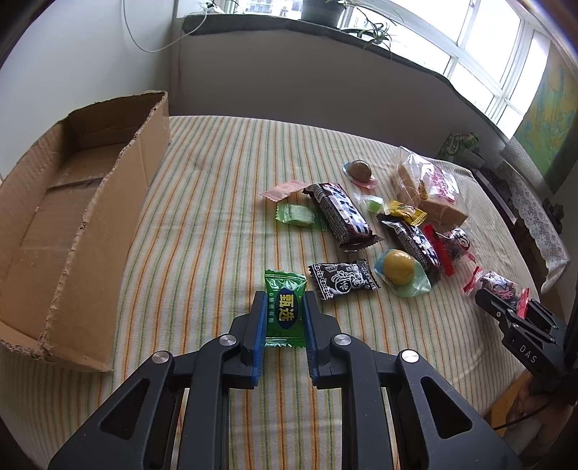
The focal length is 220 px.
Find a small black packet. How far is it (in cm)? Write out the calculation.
Position in the image: (341, 278)
Opposite edges: (339, 262), (346, 294)
Apparent size = sqrt((346 - 339)**2 + (294 - 262)**2) = 33 px
Actual size ~ 2.3 cm
Distance from the camera = focal length * actual size / apparent size = 220 * 2.3 / 33 = 15.3 cm
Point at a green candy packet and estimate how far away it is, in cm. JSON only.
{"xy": [285, 307], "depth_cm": 11.4}
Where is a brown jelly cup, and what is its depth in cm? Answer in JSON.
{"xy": [361, 169], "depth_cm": 23.1}
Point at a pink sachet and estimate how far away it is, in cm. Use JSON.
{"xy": [284, 190], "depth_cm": 18.7}
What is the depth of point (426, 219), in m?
0.21
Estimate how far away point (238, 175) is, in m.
0.20
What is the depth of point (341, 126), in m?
0.68
